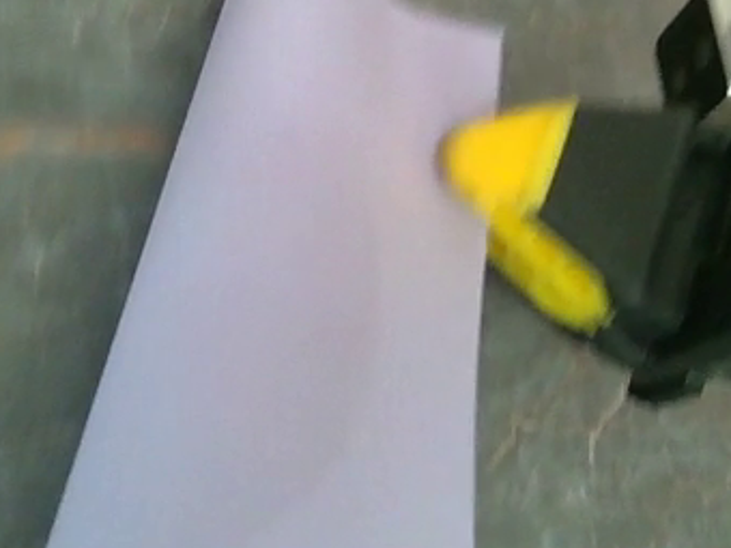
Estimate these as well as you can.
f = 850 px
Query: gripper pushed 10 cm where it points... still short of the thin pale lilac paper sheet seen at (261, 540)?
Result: Nope.
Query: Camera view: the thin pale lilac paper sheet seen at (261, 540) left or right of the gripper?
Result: The thin pale lilac paper sheet seen at (261, 540)? left.
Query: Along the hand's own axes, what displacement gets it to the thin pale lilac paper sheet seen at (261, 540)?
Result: The TCP reaches the thin pale lilac paper sheet seen at (261, 540) after a tool-frame translation of 2.6 cm to the left, 7.3 cm down and 5.8 cm forward.
